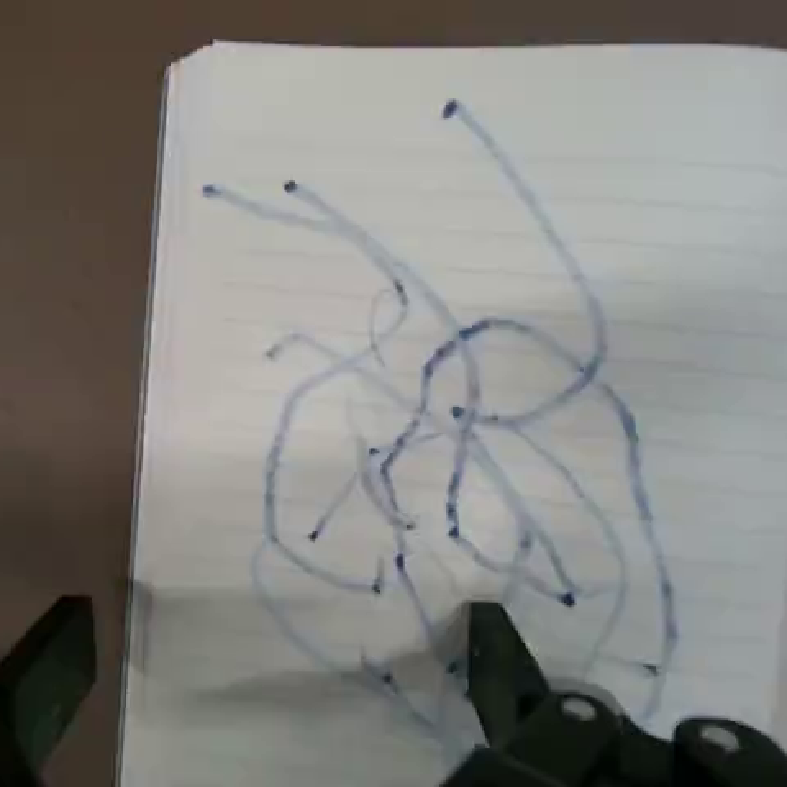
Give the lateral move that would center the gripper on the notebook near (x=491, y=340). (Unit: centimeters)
right: 5 centimeters
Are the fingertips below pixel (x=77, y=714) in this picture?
no
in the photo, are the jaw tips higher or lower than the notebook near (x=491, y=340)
lower
